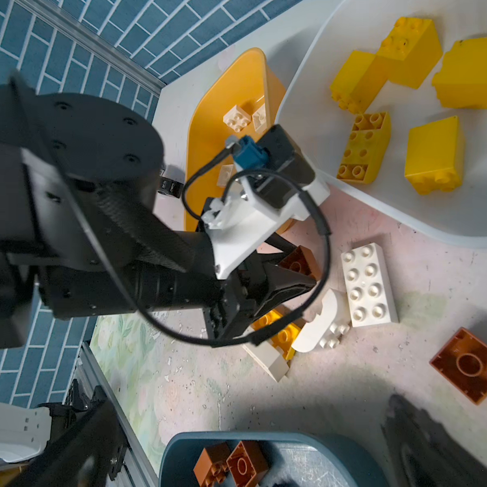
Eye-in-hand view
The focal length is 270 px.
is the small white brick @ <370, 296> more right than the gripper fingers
yes
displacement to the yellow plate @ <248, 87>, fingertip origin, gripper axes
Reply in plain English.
0.010 metres right, 0.112 metres up and 0.398 metres forward to reach the yellow plate @ <248, 87>.
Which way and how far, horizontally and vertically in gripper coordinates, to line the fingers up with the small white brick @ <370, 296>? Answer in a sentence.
It's 0.106 metres right and 0.044 metres down in the gripper's frame.
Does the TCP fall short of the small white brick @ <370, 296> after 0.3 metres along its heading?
no
